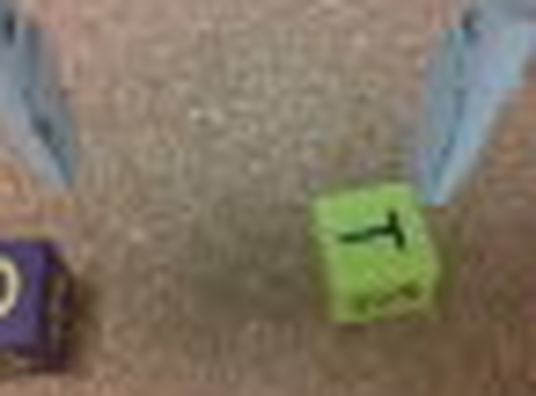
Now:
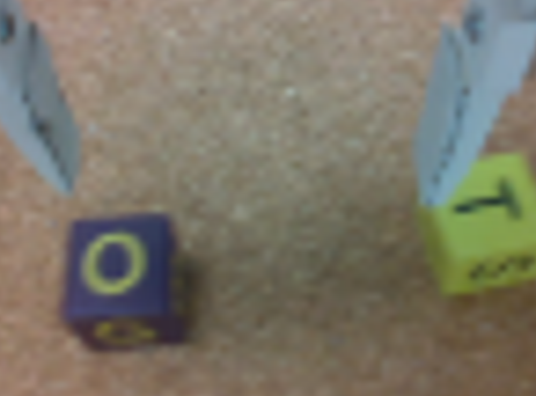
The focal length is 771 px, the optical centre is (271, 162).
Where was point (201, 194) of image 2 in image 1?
[97, 216]
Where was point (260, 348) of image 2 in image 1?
[143, 377]
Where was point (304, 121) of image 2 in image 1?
[209, 143]
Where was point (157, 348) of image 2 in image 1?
[34, 377]
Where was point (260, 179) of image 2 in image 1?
[158, 202]
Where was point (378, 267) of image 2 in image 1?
[269, 296]
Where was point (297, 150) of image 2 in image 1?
[198, 173]
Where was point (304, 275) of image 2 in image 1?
[194, 302]
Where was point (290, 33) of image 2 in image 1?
[201, 52]
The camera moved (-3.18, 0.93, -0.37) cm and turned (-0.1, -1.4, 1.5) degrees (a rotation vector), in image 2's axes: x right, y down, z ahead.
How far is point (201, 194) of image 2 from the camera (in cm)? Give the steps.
Same point in image 1: (97, 216)
Lens distortion: small
Corrected for the turn = (97, 216) rotated by (0.1, 1.4, -1.5) degrees = (118, 219)
Parallax in x = 118 - 201 = -83 px
Pixels from centre = 118 - 271 = -153 px
Depth = (focal length * move right - pixels from centre * move ahead) / parallax = (771 * (-3.18) - (-153) * (-0.37)) / (-83) = (-2451.78 - 56.61) / (-83) = -2508.39 / (-83) = 30.2 cm
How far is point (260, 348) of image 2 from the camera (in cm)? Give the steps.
Same point in image 1: (143, 377)
Lens distortion: small
Corrected for the turn = (143, 377) rotated by (0.1, 1.4, -1.5) degrees = (168, 378)
Parallax in x = 168 - 260 = -92 px
Pixels from centre = 168 - 271 = -103 px
Depth = (focal length * move right - pixels from centre * move ahead) / parallax = (771 * (-3.18) - (-103) * (-0.37)) / (-92) = (-2451.78 - 38.11) / (-92) = -2489.89 / (-92) = 27.1 cm
